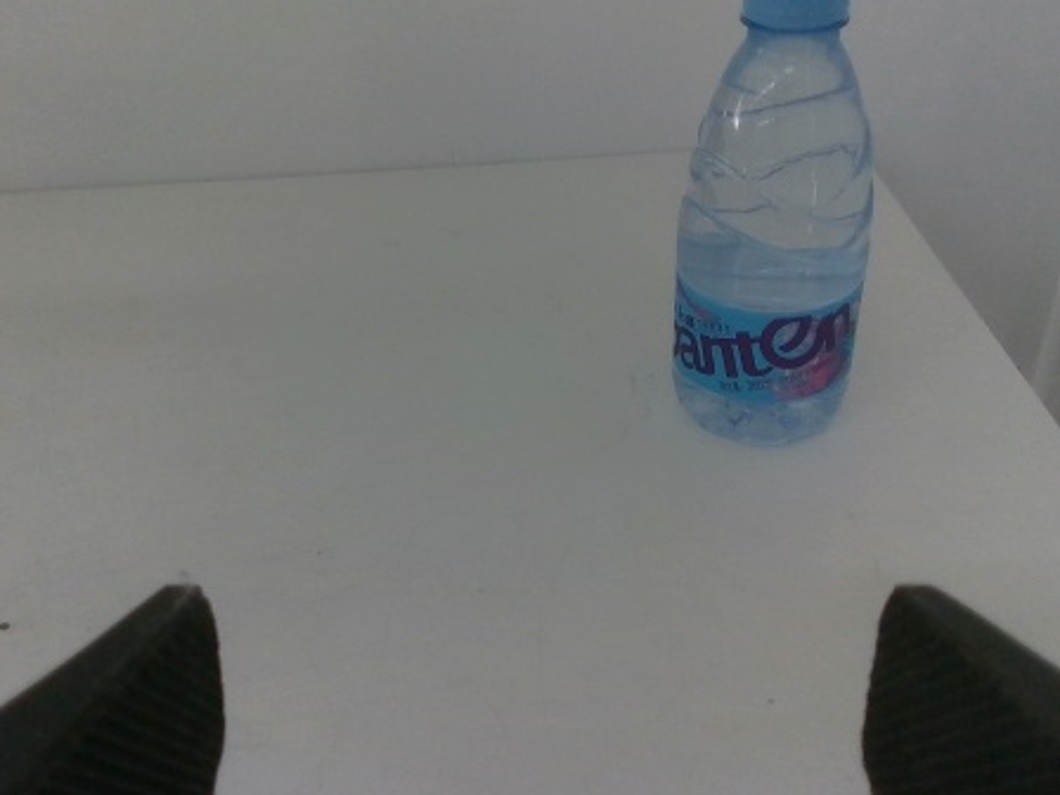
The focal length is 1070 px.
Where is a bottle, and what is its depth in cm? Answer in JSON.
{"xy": [774, 228], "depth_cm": 36.0}
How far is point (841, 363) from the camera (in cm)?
39.3
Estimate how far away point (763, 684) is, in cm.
31.4
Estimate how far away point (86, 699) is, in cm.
8.9
